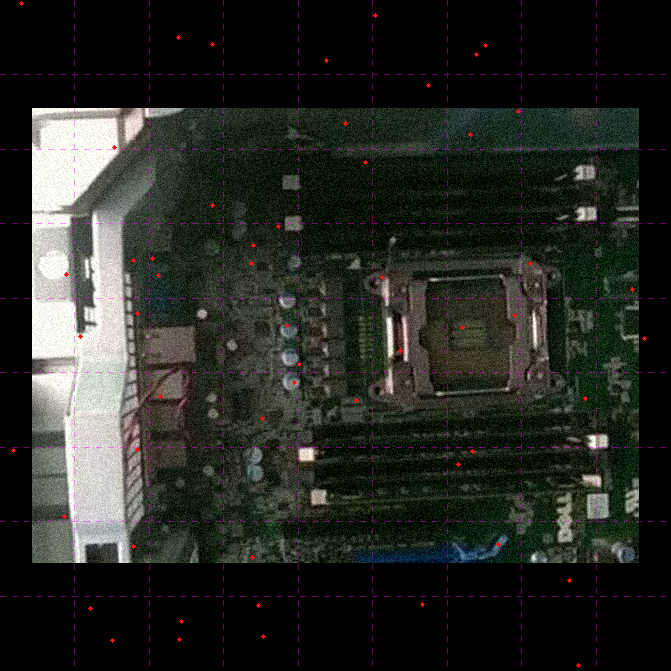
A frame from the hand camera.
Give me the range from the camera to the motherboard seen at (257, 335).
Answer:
14.0 inches
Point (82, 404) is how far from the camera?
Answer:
8.1 inches
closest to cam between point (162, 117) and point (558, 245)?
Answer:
Point (162, 117)
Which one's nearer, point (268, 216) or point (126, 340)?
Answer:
Point (126, 340)
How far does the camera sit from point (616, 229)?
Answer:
14.8 inches
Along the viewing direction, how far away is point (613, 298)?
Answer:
14.7 inches
